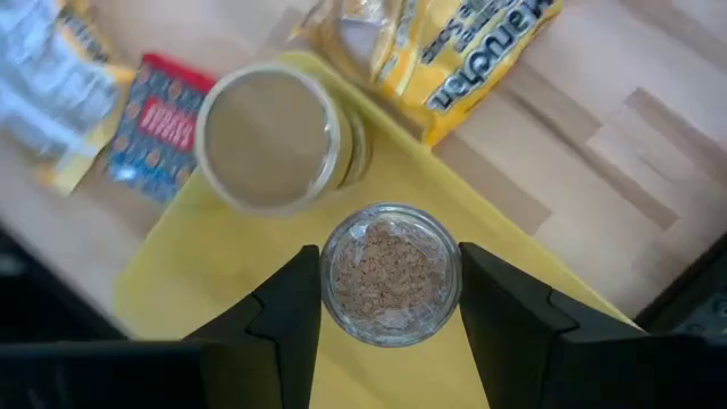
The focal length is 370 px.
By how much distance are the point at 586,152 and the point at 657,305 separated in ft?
0.34

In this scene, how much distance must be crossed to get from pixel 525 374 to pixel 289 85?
0.380ft

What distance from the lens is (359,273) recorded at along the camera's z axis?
3.67 inches

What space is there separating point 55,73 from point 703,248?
413 millimetres

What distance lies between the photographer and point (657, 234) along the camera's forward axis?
224mm

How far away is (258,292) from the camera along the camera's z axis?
0.249 feet

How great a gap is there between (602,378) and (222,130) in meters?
0.14

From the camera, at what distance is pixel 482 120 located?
232 mm

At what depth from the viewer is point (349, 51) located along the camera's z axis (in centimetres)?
20.8

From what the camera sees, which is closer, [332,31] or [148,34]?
[332,31]

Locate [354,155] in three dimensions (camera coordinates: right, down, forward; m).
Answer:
(-0.003, -0.022, 0.171)

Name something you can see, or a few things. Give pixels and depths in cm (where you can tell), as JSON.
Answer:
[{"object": "yellow tray", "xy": [227, 301]}, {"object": "tan-lidded jar", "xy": [270, 135], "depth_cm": 14.0}]

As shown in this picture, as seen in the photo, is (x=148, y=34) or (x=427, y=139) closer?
(x=427, y=139)

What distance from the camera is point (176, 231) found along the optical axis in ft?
0.79

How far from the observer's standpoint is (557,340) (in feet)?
0.21

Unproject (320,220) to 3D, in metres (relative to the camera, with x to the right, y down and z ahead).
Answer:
(-0.028, 0.012, 0.254)

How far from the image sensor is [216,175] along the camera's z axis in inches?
5.62

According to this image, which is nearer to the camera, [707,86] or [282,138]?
[282,138]
